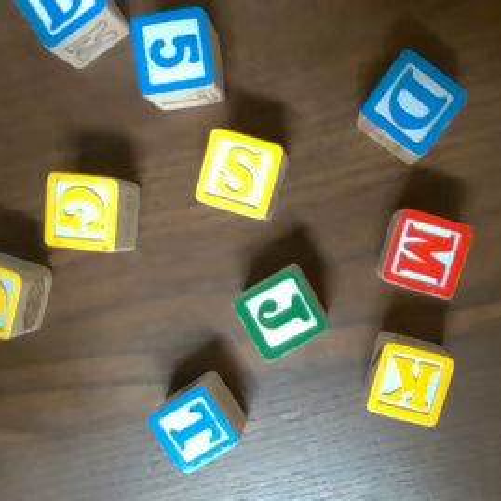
For a two-finger grasp, how wide is the yellow cube at (243, 170) in mm? No need to be exact. Answer in JSON.
Answer:
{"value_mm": 31}
Checking: how far is the blue-lettered cube at (176, 45) from my camera right now in mm? No need to be exact. Answer in JSON.
Answer:
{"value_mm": 235}
Depth reading at the yellow cube at (243, 170) in mm? No need to be exact. Answer in JSON.
Answer:
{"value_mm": 241}
